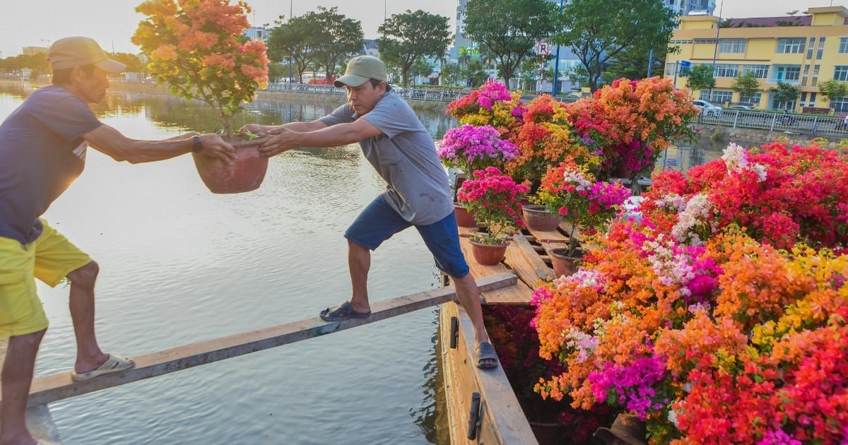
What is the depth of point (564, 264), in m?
5.26
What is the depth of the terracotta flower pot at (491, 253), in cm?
575.0
